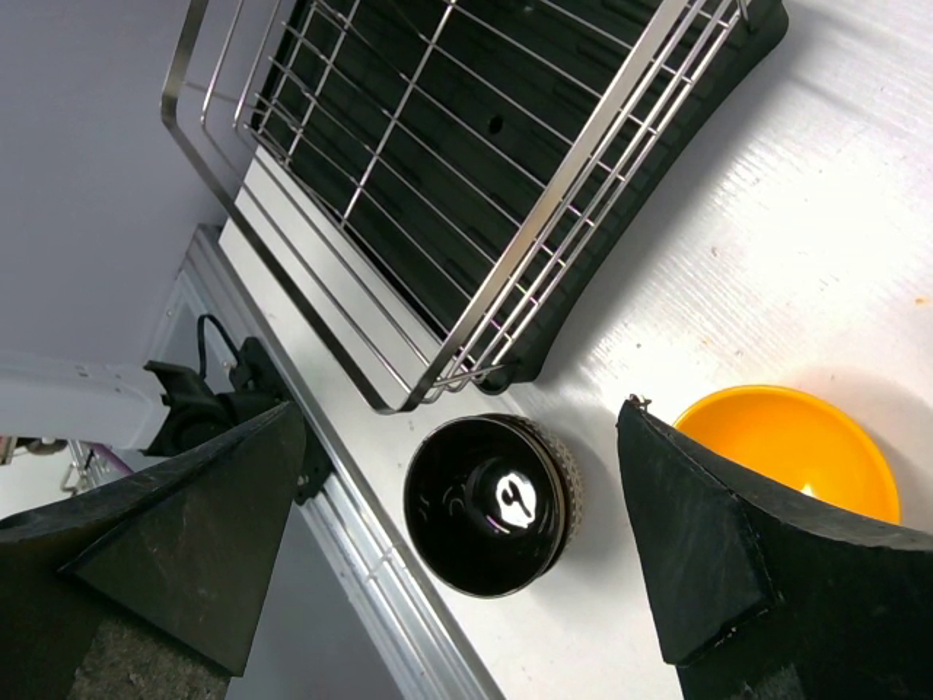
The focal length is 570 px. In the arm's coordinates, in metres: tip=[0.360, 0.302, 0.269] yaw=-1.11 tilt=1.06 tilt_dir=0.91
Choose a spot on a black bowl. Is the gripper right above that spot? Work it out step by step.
Black bowl: pixel (493, 489)
Spot straight below the gripper: (702, 391)
Gap right in the image ≈ -0.155 m
Gap up in the image ≈ -0.075 m
Image right, in the arm's axes = (cos(yaw), sin(yaw)) = (cos(-1.11), sin(-1.11)) = (0.445, -0.896)
Image up, in the arm's axes = (-sin(yaw), cos(yaw)) = (0.896, 0.445)
Move = gap right × image right + gap up × image up = -0.155 × (0.445, -0.896) + (-0.075) × (0.896, 0.445) = (-0.136, 0.106) m
Target = tip + move = (0.360, 0.302) + (-0.136, 0.106) = (0.224, 0.408) m
Length of the move = √((-0.136)² + 0.106²) = 0.172 m
Lined up (within 0.02 m)? 0.172 ≥ 0.02, so no
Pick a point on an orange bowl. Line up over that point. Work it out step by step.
Orange bowl: pixel (779, 430)
Spot straight below the gripper: (702, 391)
Gap right in the image ≈ 0.031 m
Gap up in the image ≈ -0.021 m
Image right, in the arm's axes = (cos(yaw), sin(yaw)) = (cos(-1.11), sin(-1.11)) = (0.445, -0.896)
Image up, in the arm's axes = (-sin(yaw), cos(yaw)) = (0.896, 0.445)
Move = gap right × image right + gap up × image up = 0.031 × (0.445, -0.896) + (-0.021) × (0.896, 0.445) = (-0.005, -0.037) m
Target = tip + move = (0.360, 0.302) + (-0.005, -0.037) = (0.355, 0.265) m
Length of the move = √((-0.005)² + (-0.037)²) = 0.037 m
Lined up before the move (within 0.02 m)? 0.037 ≥ 0.02, so no
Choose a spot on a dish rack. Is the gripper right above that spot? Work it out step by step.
Dish rack: pixel (477, 145)
Spot straight below the gripper: (702, 391)
Gap right in the image ≈ -0.173 m
Gap up in the image ≈ 0.182 m
Image right, in the arm's axes = (cos(yaw), sin(yaw)) = (cos(-1.11), sin(-1.11)) = (0.445, -0.896)
Image up, in the arm's axes = (-sin(yaw), cos(yaw)) = (0.896, 0.445)
Move = gap right × image right + gap up × image up = -0.173 × (0.445, -0.896) + 0.182 × (0.896, 0.445) = (0.086, 0.236) m
Target = tip + move = (0.360, 0.302) + (0.086, 0.236) = (0.446, 0.538) m
Length of the move = √(0.086² + 0.236²) = 0.251 m
Lined up (within 0.02 m)? 0.251 ≥ 0.02, so no
